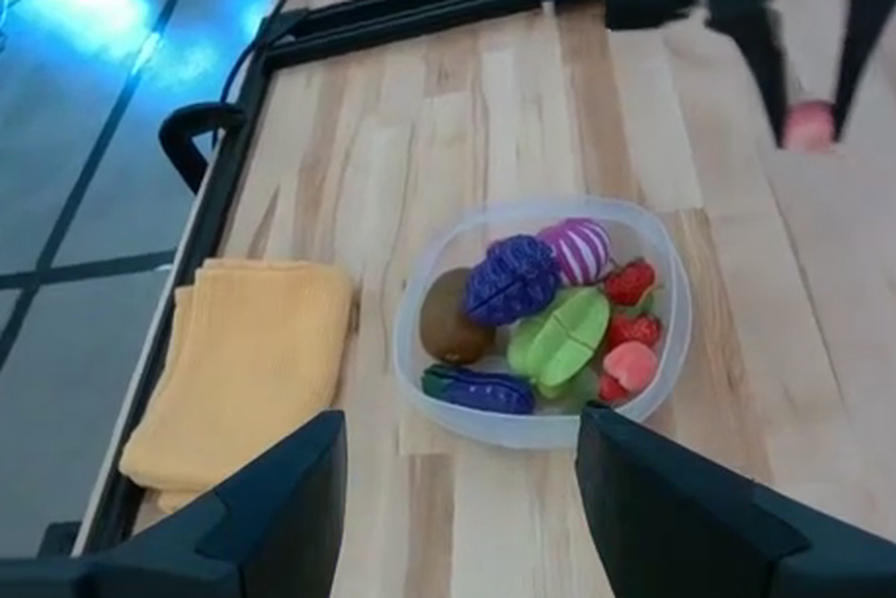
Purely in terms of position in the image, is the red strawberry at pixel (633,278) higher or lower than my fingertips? The red strawberry at pixel (633,278) is higher in the image.
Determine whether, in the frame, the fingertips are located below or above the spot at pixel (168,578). The fingertips appear above the spot at pixel (168,578) in the frame.
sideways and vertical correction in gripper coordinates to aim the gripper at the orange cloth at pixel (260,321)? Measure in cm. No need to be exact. In gripper coordinates, pointing the fingers straight at the orange cloth at pixel (260,321) calls for a shift of 11 cm to the left and 10 cm down.
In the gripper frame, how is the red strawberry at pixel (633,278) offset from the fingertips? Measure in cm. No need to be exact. Move 13 cm to the right, 5 cm down and 28 cm forward.
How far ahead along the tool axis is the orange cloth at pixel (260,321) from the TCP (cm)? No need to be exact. 35 cm ahead.
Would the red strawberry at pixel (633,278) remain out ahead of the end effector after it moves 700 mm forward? No.
